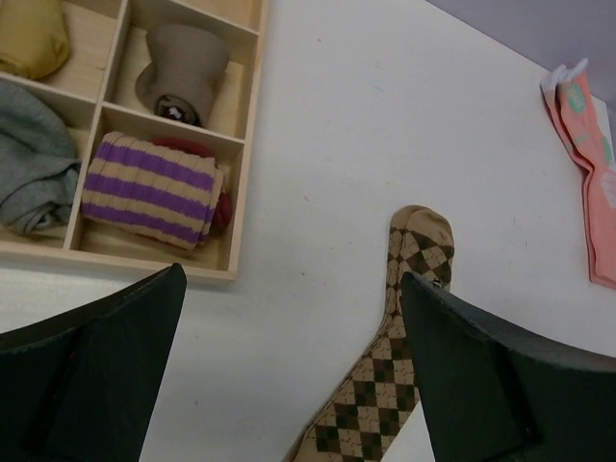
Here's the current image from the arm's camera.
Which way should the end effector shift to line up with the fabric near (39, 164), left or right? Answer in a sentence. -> In this image, the fabric near (39, 164) sits on the gripper's left.
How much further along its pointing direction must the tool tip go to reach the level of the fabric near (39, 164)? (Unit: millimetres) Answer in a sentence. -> For the fingertips to be even with the fabric near (39, 164), the arm must advance 111 millimetres.
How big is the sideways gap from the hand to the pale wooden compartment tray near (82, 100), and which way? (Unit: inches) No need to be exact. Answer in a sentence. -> The left/right gap between the gripper fingers and the pale wooden compartment tray near (82, 100) measures 6 inches left.
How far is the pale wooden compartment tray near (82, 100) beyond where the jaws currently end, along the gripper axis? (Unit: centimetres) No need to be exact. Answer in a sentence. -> In the gripper's forward direction, the gap from the tips to the pale wooden compartment tray near (82, 100) measures 15 centimetres.
